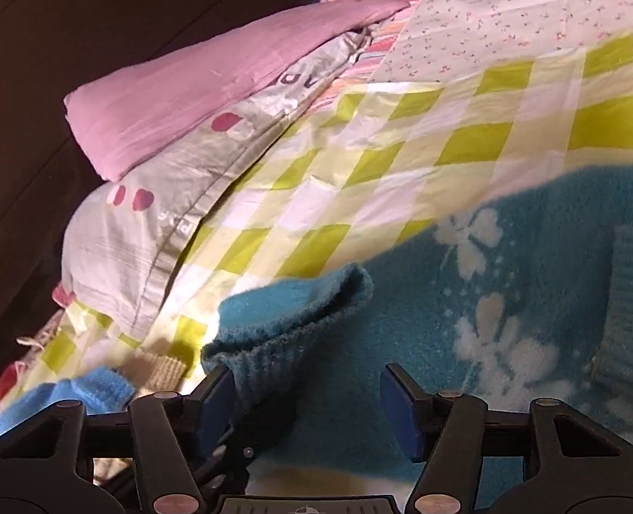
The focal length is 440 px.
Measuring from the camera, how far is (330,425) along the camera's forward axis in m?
0.223

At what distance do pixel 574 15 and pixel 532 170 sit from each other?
11.56 inches

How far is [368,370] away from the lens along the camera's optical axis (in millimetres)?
227

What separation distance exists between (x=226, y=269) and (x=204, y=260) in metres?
0.052

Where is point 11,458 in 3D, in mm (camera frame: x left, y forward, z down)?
(54, 60, 36)

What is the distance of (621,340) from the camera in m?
0.138

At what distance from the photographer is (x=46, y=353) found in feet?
1.904

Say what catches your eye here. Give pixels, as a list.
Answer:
- cuff (284,333)

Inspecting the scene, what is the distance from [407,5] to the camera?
0.739 meters

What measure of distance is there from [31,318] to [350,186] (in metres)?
0.677

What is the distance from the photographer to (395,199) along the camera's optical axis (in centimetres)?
34.6

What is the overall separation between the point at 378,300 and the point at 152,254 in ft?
1.069

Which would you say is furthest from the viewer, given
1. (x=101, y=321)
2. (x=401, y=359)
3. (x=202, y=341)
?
(x=101, y=321)

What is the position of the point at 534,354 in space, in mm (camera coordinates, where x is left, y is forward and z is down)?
(-92, 169, 41)

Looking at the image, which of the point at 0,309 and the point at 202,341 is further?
the point at 0,309

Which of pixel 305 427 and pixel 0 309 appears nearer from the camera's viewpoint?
pixel 305 427

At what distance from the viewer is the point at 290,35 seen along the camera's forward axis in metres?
0.716

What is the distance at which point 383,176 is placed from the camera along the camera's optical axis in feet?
1.257
